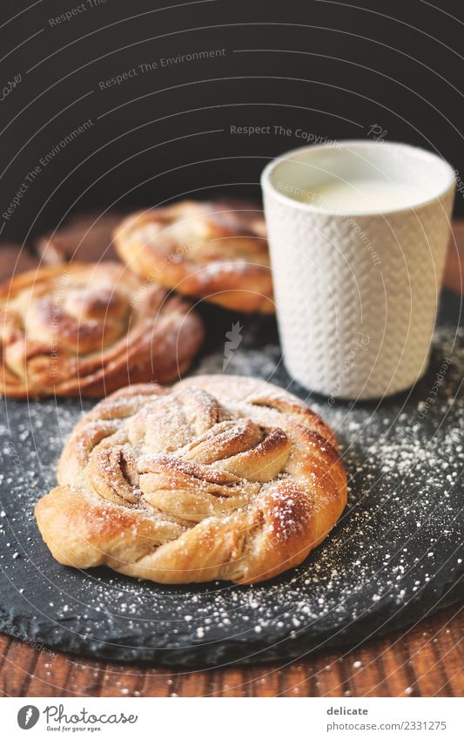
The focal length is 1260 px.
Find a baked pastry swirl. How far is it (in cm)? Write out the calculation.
Location: (195, 483)
Edge pixels: (36, 506), (341, 467)
Size in the image = √((341 − 36)² + (506 − 467)²) = 307 px
Real size ≈ 10.7 cm
Distance from the camera = focal length × real size ÷ size in the image = 1260 × 10.7 ÷ 307 = 43.9 cm
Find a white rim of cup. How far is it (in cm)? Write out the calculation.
Location: (357, 145)
Edge pixels: (261, 179), (454, 173)
Size in the image = √((454 − 261)² + (179 − 173)²) = 193 px
Real size ≈ 7.9 cm
Distance from the camera = focal length × real size ÷ size in the image = 1260 × 7.9 ÷ 193 = 51.6 cm
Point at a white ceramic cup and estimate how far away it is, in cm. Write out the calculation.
Location: (358, 266)
Edge pixels: (353, 397), (360, 140)
Size in the image = √((360 − 353)² + (397 − 140)²) = 257 px
Real size ≈ 10.4 cm
Distance from the camera = focal length × real size ÷ size in the image = 1260 × 10.4 ÷ 257 = 51.0 cm
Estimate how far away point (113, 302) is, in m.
0.538
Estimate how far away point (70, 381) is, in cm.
52.2
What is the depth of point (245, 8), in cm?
61.6
